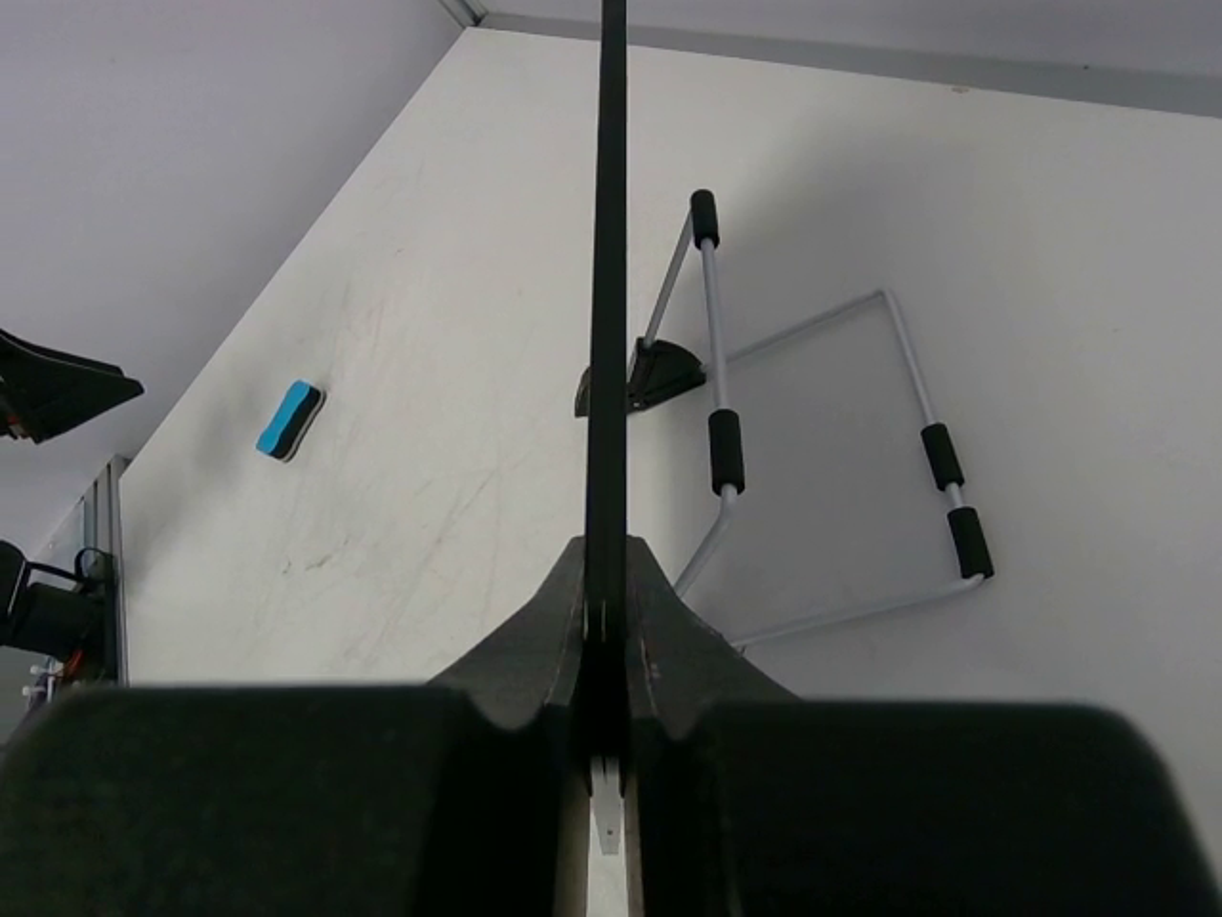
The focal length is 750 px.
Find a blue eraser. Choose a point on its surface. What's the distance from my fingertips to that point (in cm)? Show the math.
Where the fingertips would meet: pixel (606, 556), depth ≈ 14.9 cm
Blue eraser: pixel (281, 438), depth ≈ 64.5 cm
Forward = object depth - fingertip depth = 64.5 - 14.9 = 49.6 cm
Right of the fingertips ≈ -28.7 cm
Down from the fingertips ≈ -4.4 cm
Total distance = √(forward² + right² + down²) = √(49.6² + (-28.7)² + (-4.4)²) = 57.5 cm
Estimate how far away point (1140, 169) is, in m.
0.307
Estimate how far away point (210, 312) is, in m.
0.936
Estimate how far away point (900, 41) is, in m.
0.423
